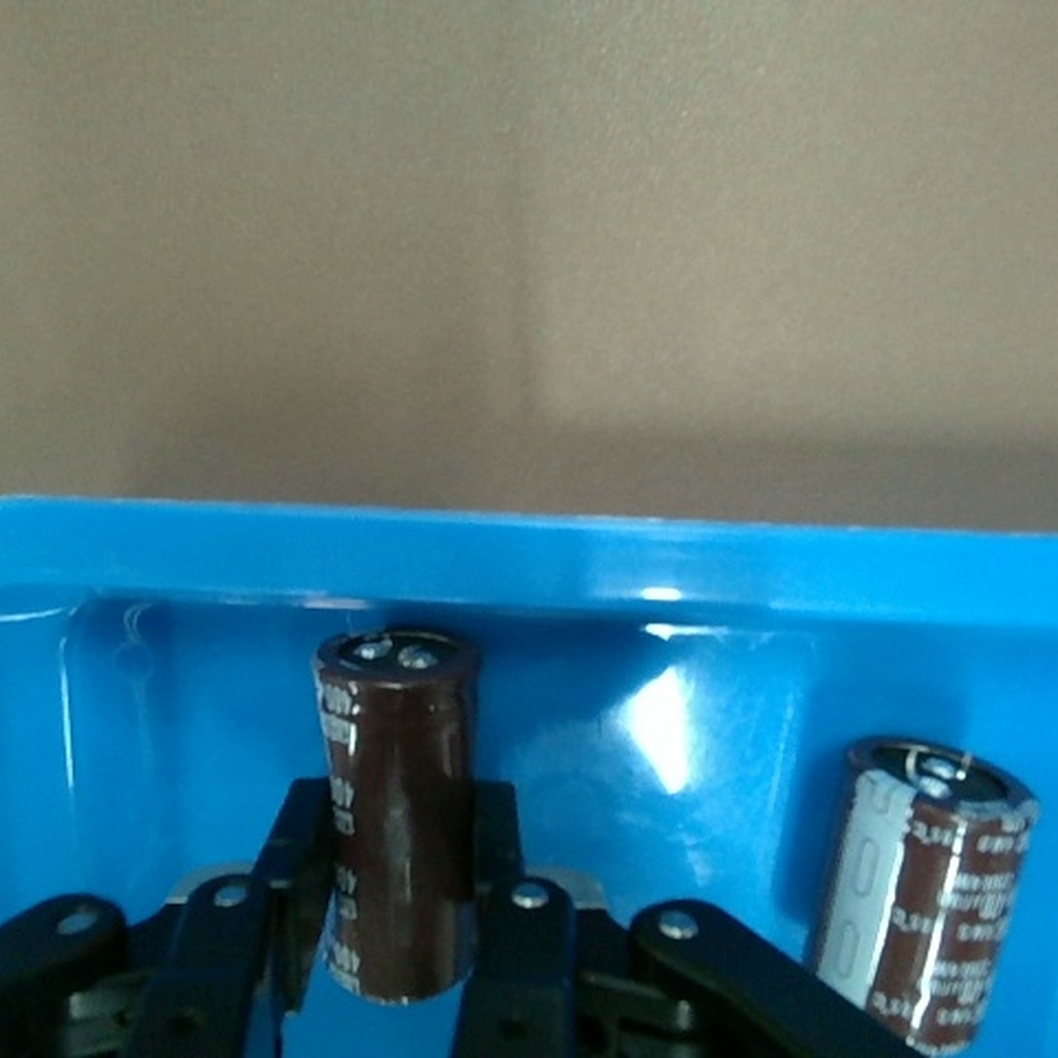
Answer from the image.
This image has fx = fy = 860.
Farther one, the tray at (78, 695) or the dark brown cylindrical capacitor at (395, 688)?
the tray
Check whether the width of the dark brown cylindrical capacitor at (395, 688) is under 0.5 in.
no
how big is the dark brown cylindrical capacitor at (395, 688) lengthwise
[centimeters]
6.4 cm
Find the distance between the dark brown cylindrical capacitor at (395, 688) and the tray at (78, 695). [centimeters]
7.6 cm
